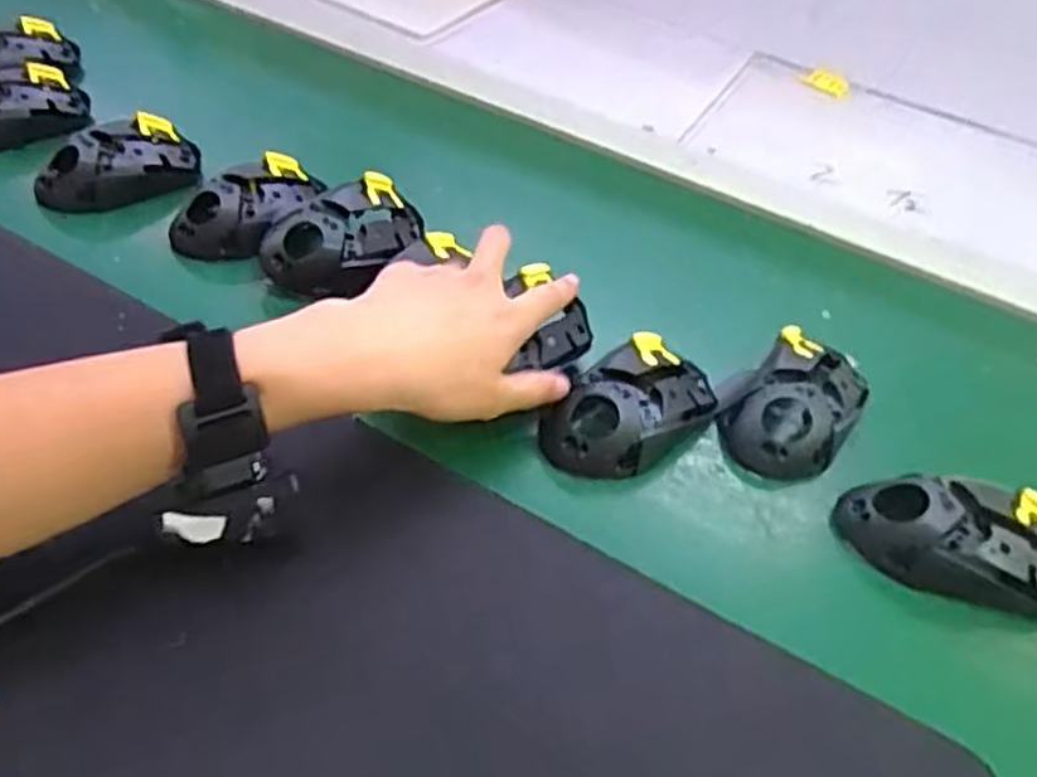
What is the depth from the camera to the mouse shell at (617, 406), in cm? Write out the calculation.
Edge pixels: (554, 468), (695, 364)
Actual size across the line of sight ~ 10.1 cm
Size in the image = sqrt((695 - 554)**2 + (468 - 364)**2) = 175 px
Focal length ~ 870 px
Depth = focal length * actual size / size in the image = 870 * 10.1 / 175 = 50.2 cm
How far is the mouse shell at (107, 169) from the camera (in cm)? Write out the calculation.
Edge pixels: (33, 193), (197, 147)
Actual size across the line of sight ~ 12.3 cm
Size in the image = sqrt((197 - 33)**2 + (193 - 147)**2) = 170 px
Depth = focal length * actual size / size in the image = 870 * 12.3 / 170 = 62.9 cm
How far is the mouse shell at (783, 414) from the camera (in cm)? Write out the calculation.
Edge pixels: (833, 348), (749, 474)
Actual size across the line of sight ~ 8.9 cm
Size in the image = sqrt((833 - 749)**2 + (474 - 348)**2) = 151 px
Depth = focal length * actual size / size in the image = 870 * 8.9 / 151 = 51.3 cm
